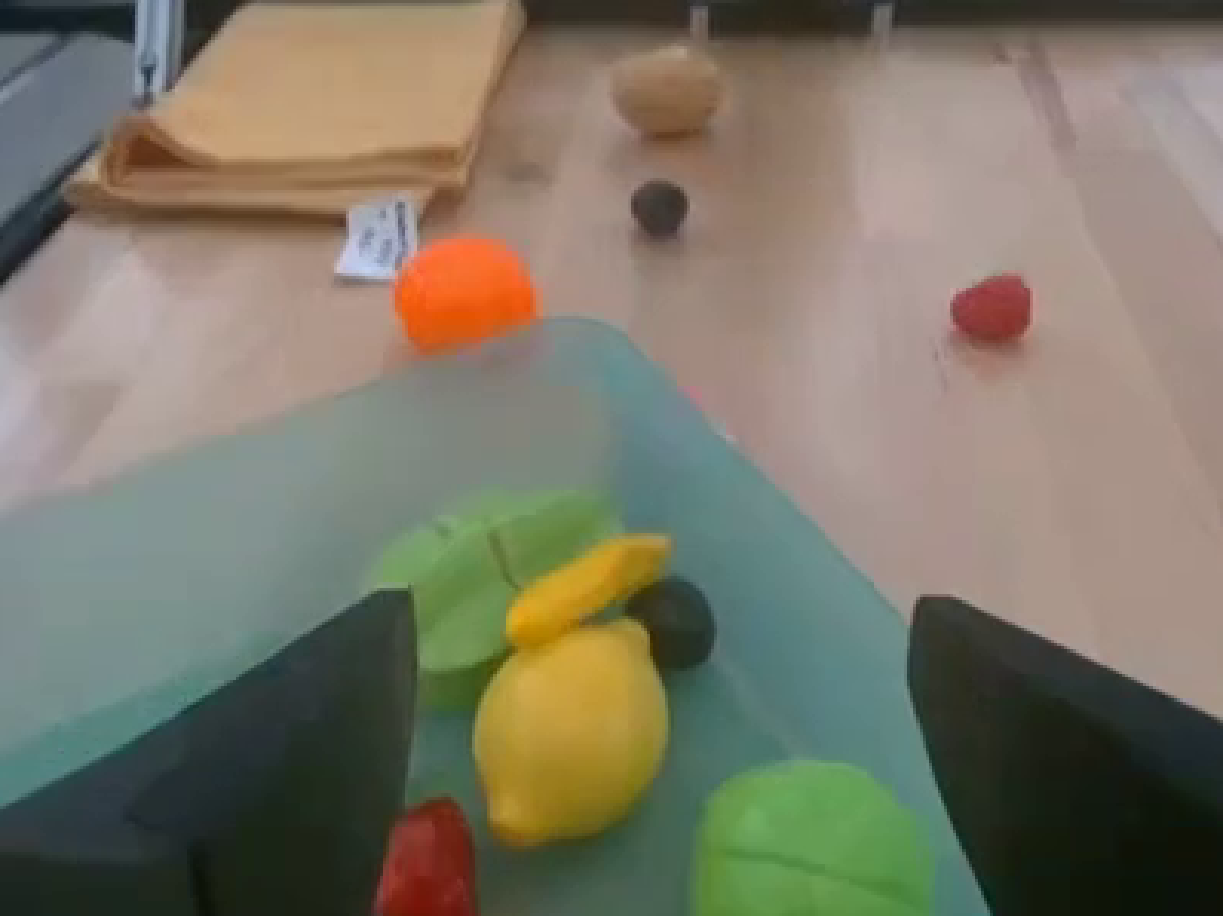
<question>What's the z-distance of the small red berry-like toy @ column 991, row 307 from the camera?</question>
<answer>About 35.7 cm.</answer>
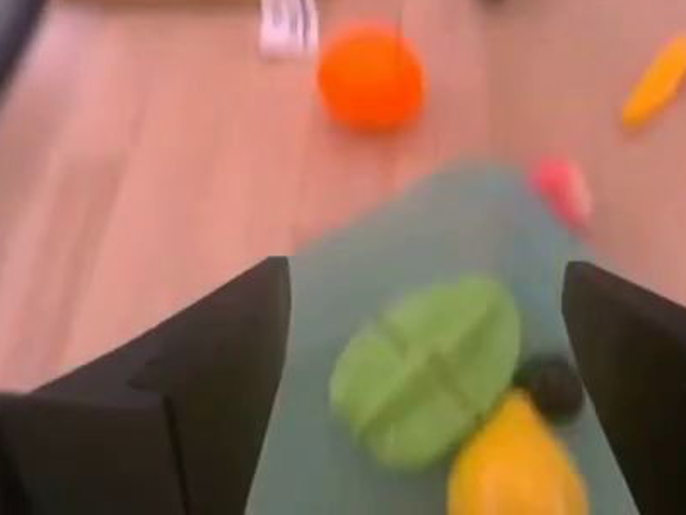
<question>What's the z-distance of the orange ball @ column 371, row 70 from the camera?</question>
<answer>About 26.2 cm.</answer>
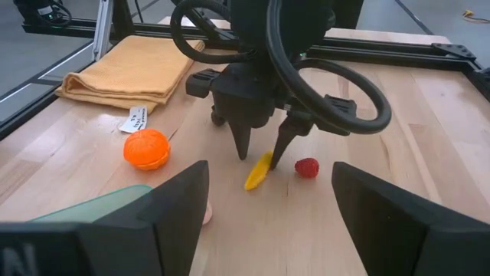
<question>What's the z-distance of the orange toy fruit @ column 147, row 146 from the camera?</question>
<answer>About 28.7 cm.</answer>
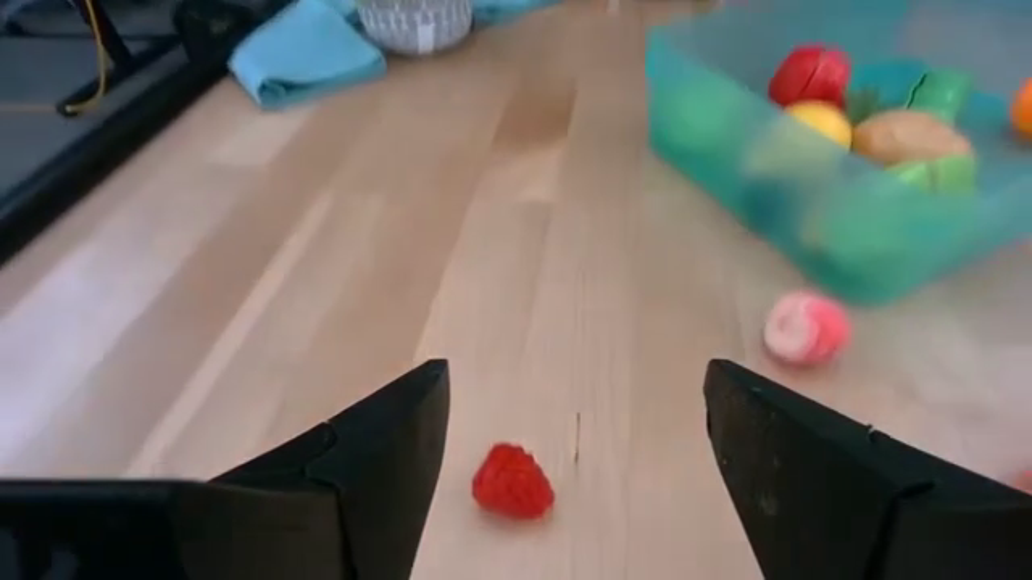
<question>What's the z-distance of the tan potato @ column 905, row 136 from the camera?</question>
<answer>About 26.5 cm.</answer>
